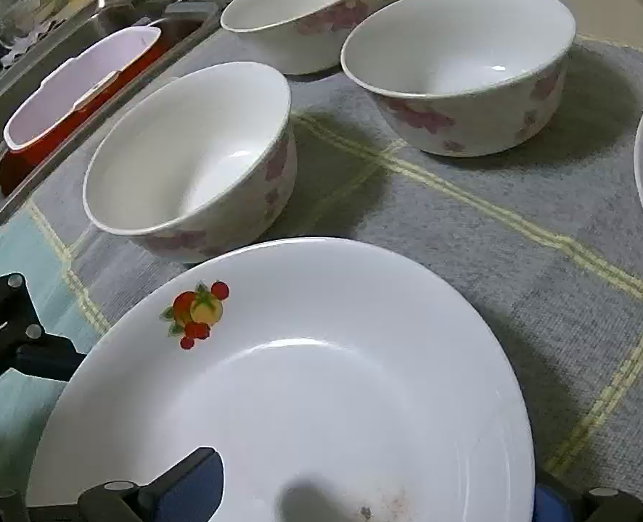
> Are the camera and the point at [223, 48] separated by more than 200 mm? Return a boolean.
True
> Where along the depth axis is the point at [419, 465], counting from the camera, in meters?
0.139 m.
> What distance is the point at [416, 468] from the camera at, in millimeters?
139 mm.
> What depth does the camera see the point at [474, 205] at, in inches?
8.7 in.
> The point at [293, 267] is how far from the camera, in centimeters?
18.3 cm.
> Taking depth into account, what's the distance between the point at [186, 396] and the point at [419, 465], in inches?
3.6 in.
